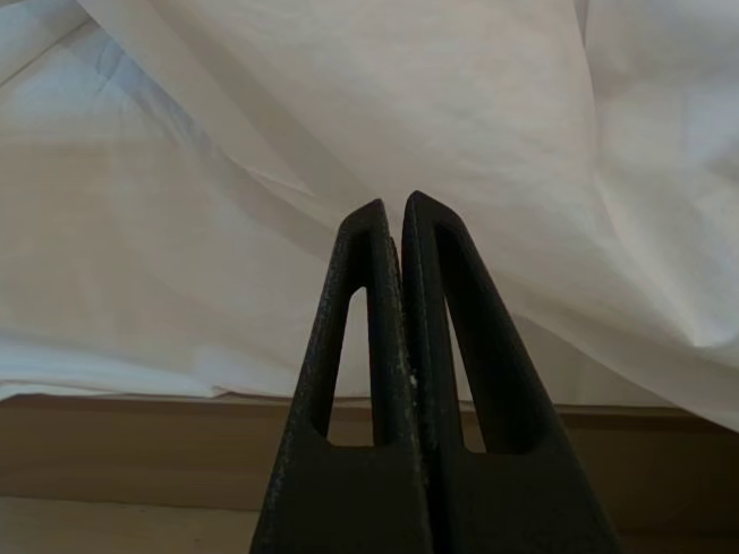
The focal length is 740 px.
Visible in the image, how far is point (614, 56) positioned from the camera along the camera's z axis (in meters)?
0.341

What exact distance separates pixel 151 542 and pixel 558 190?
23.31 inches

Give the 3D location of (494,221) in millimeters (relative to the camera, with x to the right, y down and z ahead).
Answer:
(48, -22, 287)

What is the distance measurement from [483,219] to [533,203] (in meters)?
0.020

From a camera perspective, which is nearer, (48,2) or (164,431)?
(48,2)

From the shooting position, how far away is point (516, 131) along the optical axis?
28.8cm

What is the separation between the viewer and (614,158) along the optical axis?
33.0 cm

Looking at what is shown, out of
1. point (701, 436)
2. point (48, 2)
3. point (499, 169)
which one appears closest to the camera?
point (499, 169)

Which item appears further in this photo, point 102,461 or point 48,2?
point 102,461

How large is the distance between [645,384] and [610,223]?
0.297ft

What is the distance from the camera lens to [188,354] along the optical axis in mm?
514

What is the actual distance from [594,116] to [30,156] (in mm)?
323

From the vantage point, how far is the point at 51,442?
25.51 inches

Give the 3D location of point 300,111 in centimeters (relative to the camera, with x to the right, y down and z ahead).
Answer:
(-2.9, -7.0, 30.3)

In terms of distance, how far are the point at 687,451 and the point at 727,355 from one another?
0.987 ft

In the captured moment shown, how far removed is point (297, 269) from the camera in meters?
0.442

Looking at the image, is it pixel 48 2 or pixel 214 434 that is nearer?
pixel 48 2

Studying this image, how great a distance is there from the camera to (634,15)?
1.106 feet

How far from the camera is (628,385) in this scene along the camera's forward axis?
455 millimetres

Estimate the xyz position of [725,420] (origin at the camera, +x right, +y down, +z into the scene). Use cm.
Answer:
(16.4, 6.6, 34.9)

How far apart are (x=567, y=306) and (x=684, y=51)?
5.05 inches

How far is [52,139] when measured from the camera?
0.424 m

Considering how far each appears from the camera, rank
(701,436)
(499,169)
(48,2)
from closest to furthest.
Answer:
(499,169) < (48,2) < (701,436)
